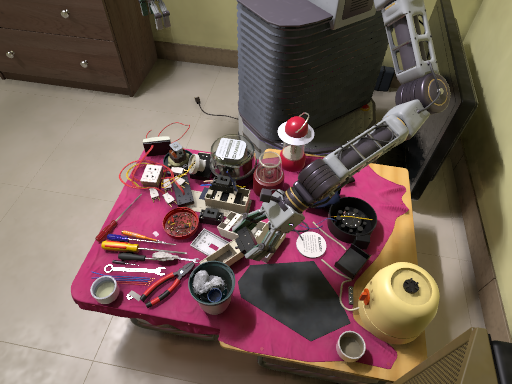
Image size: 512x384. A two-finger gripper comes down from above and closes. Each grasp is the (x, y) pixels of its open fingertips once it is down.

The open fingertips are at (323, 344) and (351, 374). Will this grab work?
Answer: No

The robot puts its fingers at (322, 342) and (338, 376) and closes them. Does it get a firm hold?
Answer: No

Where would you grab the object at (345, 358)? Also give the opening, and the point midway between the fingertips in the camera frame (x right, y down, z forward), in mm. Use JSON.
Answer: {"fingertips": [[337, 366], [348, 350]], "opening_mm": 46, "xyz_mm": [207, 397, 873]}

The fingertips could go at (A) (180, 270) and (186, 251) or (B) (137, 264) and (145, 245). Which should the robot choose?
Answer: B

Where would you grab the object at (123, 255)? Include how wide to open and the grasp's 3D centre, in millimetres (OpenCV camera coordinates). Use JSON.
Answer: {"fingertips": [[142, 264], [145, 244]], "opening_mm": 64, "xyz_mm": [-320, 179, 1046]}

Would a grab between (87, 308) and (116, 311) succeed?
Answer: No

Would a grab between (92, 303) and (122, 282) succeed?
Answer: Yes

